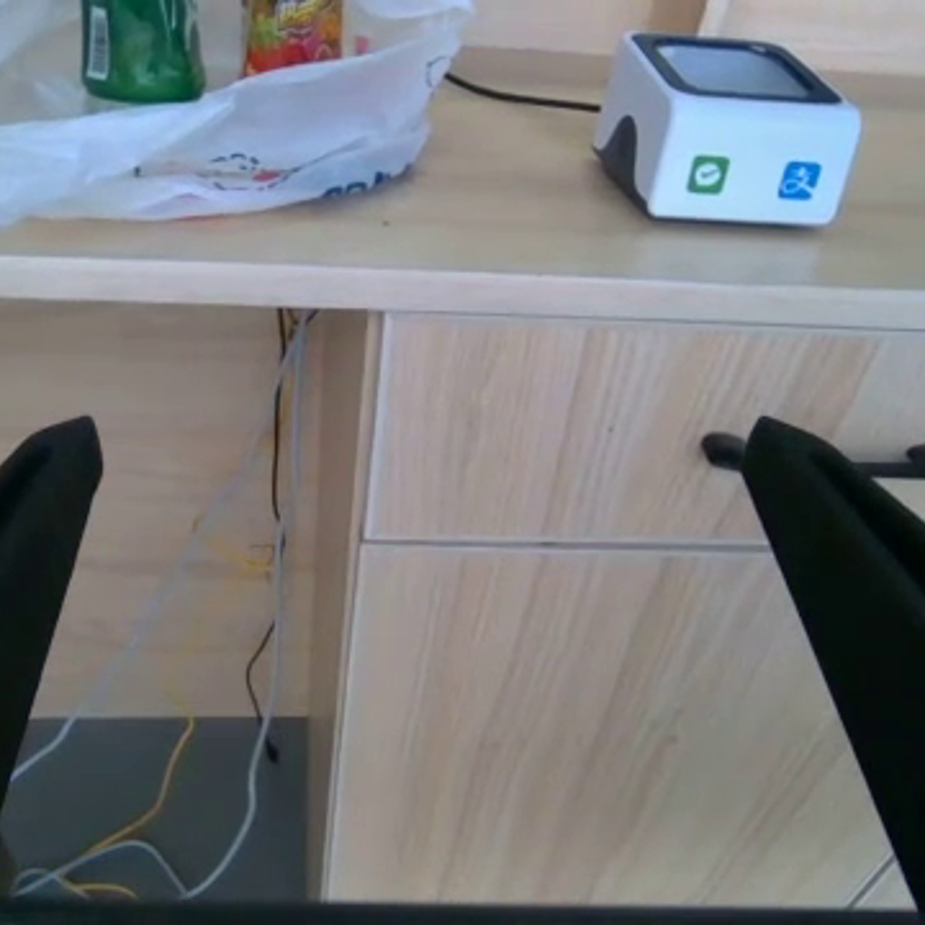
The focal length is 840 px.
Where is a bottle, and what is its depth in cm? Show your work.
Position in the image: (142, 39)
Endpoints: (83, 51), (201, 51)
Apparent size = 201 - 83 = 118 px
Physical size: about 6.4 cm
Distance from the camera = focal length * physical size / apparent size = 840 * 6.4 / 118 = 45.6 cm
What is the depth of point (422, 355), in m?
0.38
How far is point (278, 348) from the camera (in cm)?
87.7
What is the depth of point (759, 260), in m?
0.38
